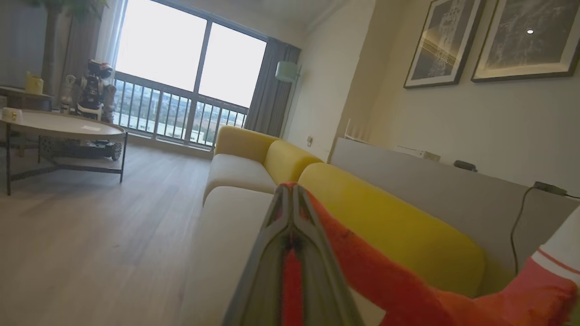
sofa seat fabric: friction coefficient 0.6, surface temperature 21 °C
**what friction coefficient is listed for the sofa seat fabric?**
The listed friction coefficient is 0.6.

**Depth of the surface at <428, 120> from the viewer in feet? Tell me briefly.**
In this image, the depth of the surface at <428, 120> is roughly 4.4 ft.

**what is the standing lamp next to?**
The lamp is next to the curtain, behind the far end of the sofa.

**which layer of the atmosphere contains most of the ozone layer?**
the stratosphere

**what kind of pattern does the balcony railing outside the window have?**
evenly spaced vertical bars

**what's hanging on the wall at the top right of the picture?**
Two dark-framed pictures are hanging there.

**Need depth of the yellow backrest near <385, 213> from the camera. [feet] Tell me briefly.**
Seen from the camera, the yellow backrest near <385, 213> lies at a depth of 2.8 ft.

